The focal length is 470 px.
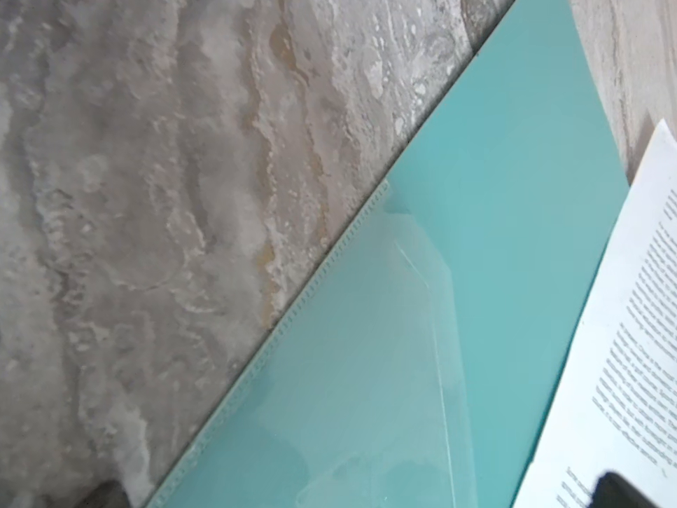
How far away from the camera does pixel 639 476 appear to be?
221 mm

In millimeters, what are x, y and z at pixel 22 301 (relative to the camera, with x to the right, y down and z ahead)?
(-58, 8, 90)

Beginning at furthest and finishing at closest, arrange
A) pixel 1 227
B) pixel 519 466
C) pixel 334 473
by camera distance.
pixel 519 466
pixel 334 473
pixel 1 227

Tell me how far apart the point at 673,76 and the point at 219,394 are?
38.3 cm

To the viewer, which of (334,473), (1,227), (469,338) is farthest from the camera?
(469,338)

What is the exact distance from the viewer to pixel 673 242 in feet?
0.882

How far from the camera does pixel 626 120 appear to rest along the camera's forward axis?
27.6 cm

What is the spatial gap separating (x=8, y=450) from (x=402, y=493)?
111 millimetres

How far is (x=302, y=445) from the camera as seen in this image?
13.0cm

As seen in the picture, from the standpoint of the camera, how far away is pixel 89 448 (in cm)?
9.8

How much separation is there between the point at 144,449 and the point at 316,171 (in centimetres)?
7.5

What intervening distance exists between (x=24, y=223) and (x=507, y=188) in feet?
0.540

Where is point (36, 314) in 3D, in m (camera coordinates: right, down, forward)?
(-0.057, 0.010, 0.092)

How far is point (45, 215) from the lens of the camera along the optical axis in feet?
0.301

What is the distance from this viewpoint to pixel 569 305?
224 millimetres

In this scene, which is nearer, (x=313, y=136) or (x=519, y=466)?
(x=313, y=136)

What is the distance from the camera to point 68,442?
0.314ft

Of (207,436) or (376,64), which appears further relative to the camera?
(376,64)

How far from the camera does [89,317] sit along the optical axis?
97 mm

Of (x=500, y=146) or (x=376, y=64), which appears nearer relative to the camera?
(x=376, y=64)

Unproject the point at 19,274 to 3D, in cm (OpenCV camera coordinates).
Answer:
(-5.9, 0.3, 9.0)

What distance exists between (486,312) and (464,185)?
47 mm

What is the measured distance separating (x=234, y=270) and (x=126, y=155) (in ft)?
0.112
